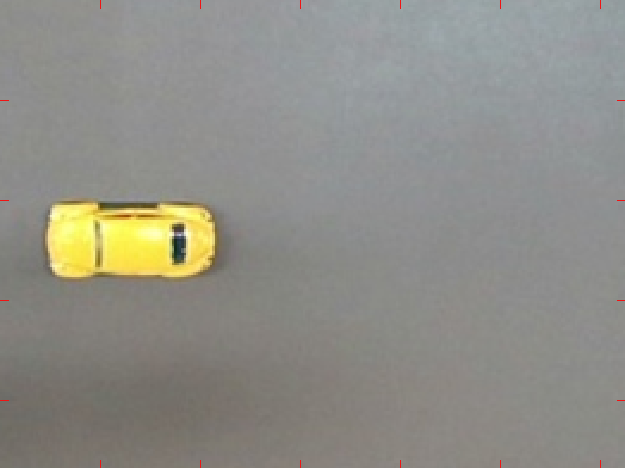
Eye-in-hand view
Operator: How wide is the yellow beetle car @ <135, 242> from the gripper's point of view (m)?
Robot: roughly 0.043 meters
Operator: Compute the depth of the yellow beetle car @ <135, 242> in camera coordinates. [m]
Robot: Maybe 0.589 meters.
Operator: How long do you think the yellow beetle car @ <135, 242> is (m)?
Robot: close to 0.103 meters
